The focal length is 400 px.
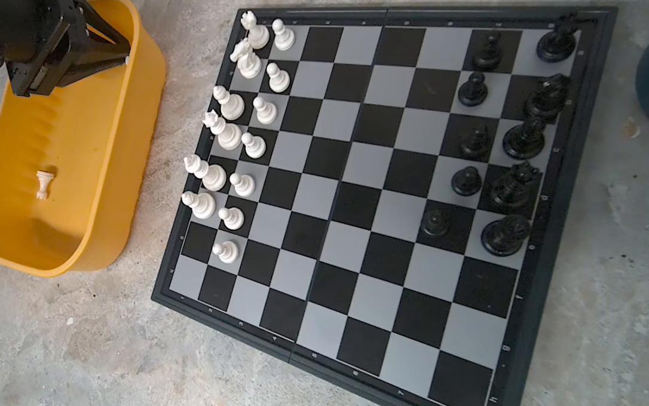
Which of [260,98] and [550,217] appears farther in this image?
[260,98]

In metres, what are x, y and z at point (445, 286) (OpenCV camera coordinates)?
(0.069, 0.049, 0.275)

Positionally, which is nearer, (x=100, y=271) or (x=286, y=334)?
(x=286, y=334)

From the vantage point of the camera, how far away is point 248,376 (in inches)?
11.95

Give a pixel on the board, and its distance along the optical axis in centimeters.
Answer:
[372,215], 29.2 centimeters

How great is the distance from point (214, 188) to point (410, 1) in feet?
0.67

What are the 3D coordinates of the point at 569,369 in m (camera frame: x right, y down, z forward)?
(0.132, 0.089, 0.275)

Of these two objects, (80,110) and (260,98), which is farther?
(80,110)

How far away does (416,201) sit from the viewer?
0.29m

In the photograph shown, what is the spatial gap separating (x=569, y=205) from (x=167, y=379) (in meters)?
0.30

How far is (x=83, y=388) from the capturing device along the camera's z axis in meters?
0.33

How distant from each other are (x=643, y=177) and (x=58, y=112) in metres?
0.49

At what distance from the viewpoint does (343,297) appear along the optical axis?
28.4cm

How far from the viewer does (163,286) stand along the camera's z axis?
312 mm

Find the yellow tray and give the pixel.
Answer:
(40, 260)

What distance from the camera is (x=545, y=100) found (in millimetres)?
274

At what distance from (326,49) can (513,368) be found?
0.23 m

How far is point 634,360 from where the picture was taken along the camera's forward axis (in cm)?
27.1

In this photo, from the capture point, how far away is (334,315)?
0.28 m
